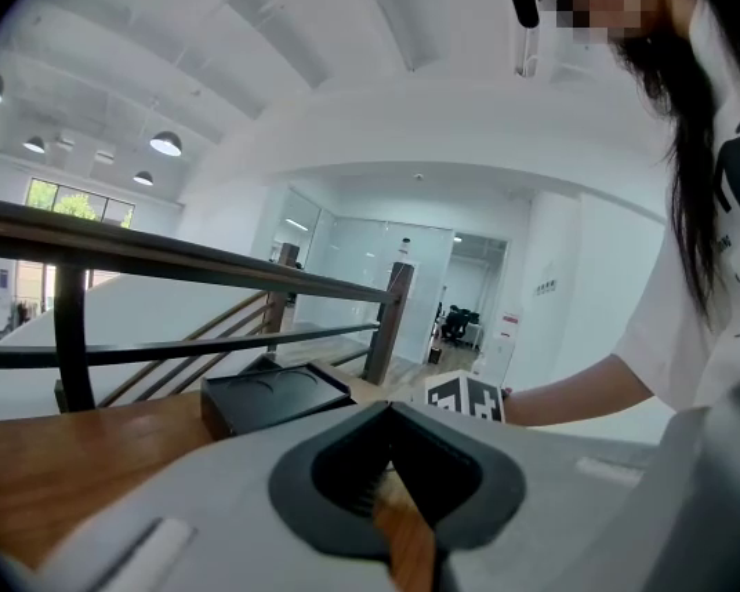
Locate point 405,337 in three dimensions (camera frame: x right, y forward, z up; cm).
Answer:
(58.4, 339.4, -69.5)

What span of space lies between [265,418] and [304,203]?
4105mm

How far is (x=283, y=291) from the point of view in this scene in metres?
0.62

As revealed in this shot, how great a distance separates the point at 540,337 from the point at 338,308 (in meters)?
3.02

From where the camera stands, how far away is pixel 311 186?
3378mm

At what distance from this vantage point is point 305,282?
67.4 centimetres

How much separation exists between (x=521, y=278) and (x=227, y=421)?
329.8cm

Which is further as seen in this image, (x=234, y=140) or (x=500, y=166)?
(x=234, y=140)

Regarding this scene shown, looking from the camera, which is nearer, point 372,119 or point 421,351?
point 372,119

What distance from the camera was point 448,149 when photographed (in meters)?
1.38

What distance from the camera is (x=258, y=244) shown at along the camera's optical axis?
116.60 inches

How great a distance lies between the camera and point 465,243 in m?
3.54

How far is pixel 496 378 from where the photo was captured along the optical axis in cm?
219.1

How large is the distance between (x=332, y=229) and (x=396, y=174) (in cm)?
251.6

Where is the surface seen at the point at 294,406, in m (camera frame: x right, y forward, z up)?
(-0.129, 0.321, -0.187)

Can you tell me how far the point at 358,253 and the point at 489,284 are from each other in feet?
8.16

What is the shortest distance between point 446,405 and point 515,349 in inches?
98.14

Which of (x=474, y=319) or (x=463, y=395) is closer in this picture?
(x=463, y=395)

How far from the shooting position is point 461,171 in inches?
56.42

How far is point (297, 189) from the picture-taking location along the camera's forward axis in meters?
3.20

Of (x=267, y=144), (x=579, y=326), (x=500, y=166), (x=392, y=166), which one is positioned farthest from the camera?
(x=267, y=144)

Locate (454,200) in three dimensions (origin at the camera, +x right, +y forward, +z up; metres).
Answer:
(1.326, 2.960, 1.519)

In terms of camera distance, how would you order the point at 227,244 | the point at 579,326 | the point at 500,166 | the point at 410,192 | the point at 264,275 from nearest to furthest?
the point at 264,275 < the point at 579,326 < the point at 500,166 < the point at 227,244 < the point at 410,192
